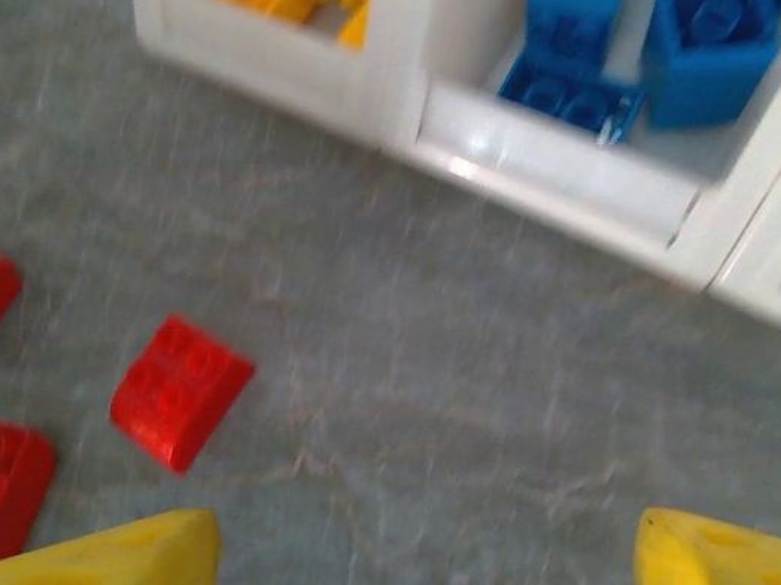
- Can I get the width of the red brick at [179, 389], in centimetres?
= 3.5
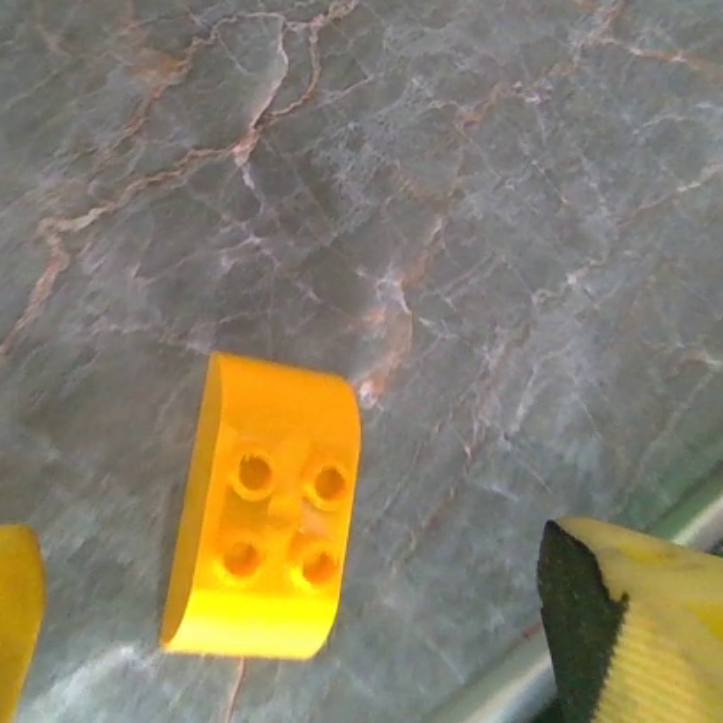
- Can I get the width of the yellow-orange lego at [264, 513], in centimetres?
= 3.4
